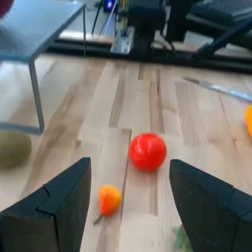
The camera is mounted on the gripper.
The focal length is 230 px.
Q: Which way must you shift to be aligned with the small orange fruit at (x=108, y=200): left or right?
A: left
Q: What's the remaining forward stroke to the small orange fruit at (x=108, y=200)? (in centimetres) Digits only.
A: 12.4
